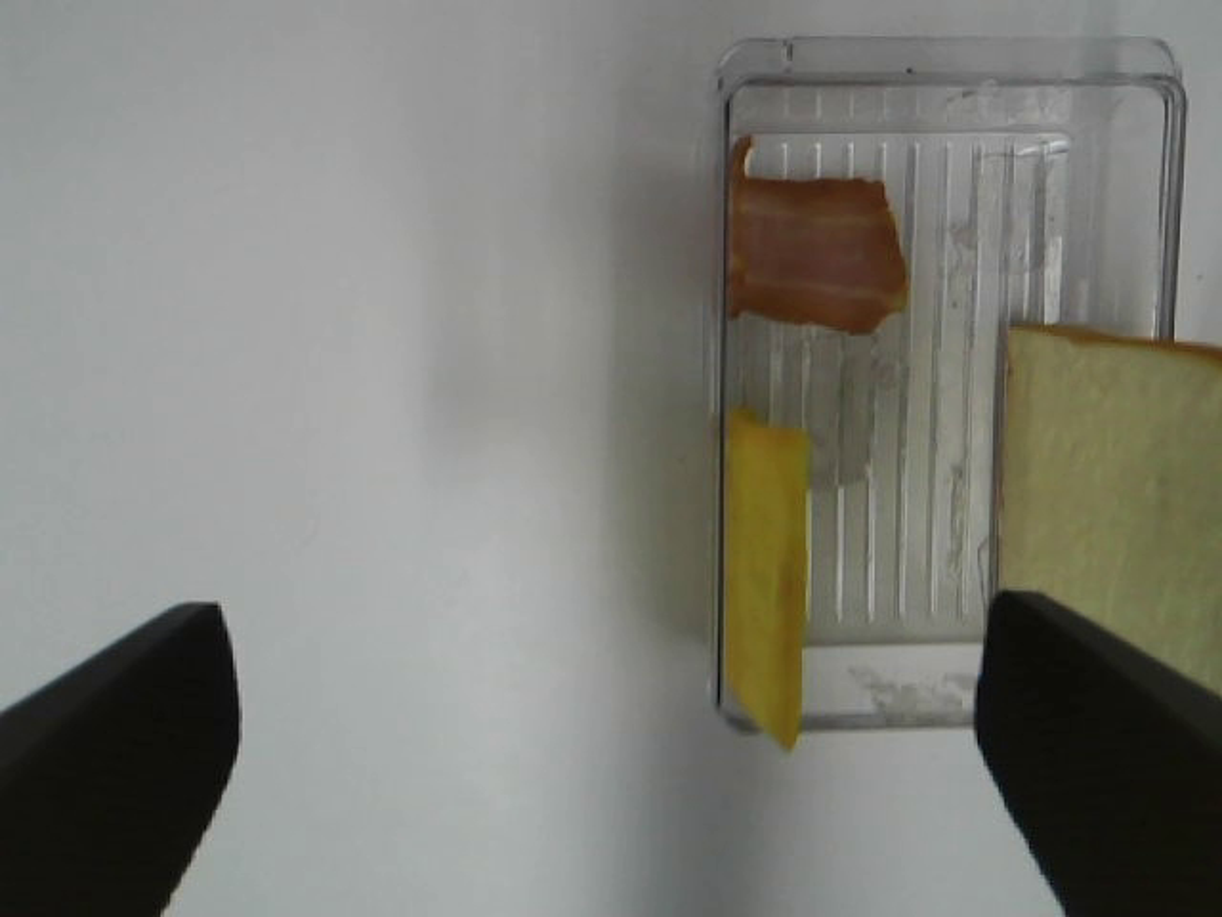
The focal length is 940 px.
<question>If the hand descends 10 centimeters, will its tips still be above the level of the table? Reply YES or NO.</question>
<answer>YES</answer>
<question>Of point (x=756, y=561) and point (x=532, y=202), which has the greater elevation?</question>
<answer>point (x=756, y=561)</answer>
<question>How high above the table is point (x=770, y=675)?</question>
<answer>7.8 centimeters</answer>
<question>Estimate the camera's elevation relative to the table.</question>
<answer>32.3 centimeters</answer>
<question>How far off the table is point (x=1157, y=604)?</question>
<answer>8.4 centimeters</answer>
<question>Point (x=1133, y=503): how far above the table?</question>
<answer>7.2 centimeters</answer>
